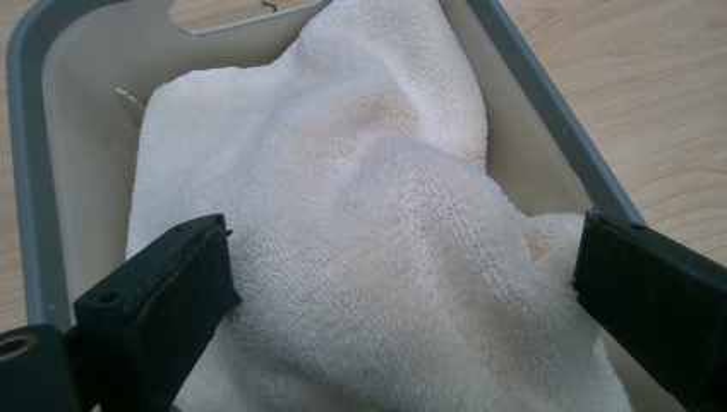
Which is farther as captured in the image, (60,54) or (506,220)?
(60,54)

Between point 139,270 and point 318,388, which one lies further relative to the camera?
point 318,388

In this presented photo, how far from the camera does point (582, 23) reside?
0.279 m

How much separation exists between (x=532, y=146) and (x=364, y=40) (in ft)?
0.307

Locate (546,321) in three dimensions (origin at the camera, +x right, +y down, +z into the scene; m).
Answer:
(0.043, 0.027, 0.087)

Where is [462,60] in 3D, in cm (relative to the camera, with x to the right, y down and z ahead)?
(4.8, -6.9, 17.7)

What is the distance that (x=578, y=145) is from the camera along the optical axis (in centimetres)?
14.1

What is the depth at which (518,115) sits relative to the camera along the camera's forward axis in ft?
0.534

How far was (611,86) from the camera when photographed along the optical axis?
0.259 meters

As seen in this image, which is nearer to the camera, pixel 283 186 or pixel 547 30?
pixel 283 186

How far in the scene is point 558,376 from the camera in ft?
0.300

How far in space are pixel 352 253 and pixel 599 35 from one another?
28.8cm

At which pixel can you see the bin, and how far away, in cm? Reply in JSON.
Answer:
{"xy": [24, 172], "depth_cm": 12.2}

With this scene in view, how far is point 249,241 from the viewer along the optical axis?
101 millimetres

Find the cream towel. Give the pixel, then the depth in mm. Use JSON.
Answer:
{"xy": [360, 225], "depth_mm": 102}

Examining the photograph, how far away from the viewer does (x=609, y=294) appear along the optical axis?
0.260ft

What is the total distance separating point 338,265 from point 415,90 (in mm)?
108

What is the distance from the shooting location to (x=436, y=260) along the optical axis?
9.8 centimetres

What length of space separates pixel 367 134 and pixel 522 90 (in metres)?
0.071
